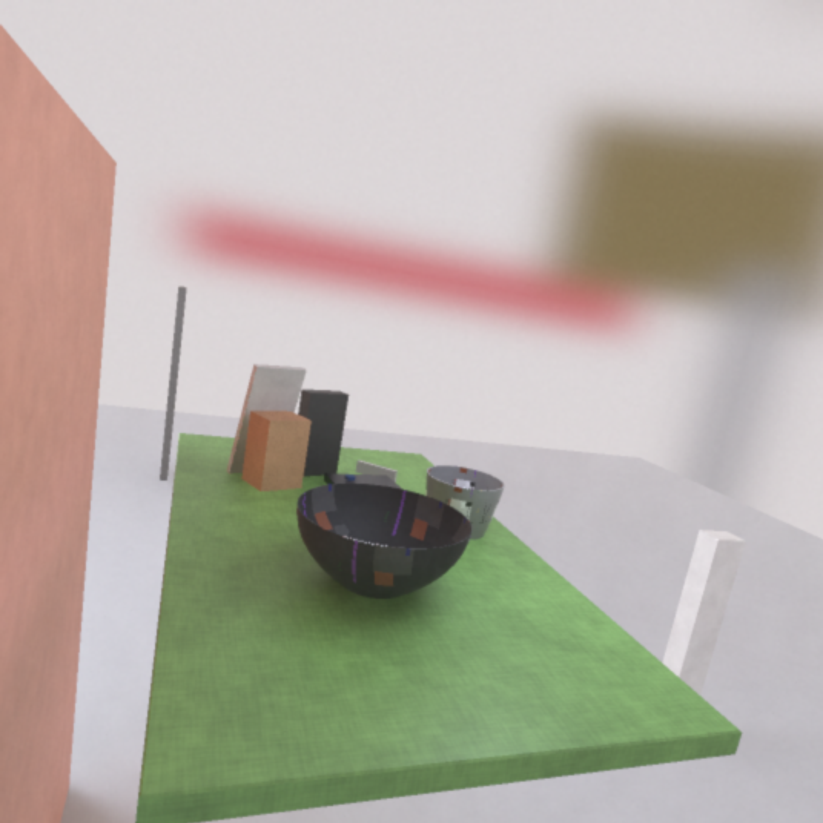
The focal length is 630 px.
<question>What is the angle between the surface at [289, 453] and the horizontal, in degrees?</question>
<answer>90°</answer>
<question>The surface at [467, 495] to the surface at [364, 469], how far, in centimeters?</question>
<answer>35.9 cm</answer>
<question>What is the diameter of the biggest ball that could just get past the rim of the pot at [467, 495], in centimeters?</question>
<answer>13.0 cm</answer>
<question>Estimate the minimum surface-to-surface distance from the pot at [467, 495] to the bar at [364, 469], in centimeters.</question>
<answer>17.8 cm</answer>
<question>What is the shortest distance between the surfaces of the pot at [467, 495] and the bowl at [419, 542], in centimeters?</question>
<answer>10.6 cm</answer>
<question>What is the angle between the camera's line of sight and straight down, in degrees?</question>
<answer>80°</answer>
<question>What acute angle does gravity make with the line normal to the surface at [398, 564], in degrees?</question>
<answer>75°</answer>
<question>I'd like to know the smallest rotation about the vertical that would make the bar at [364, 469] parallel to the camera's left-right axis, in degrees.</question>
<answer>23°</answer>
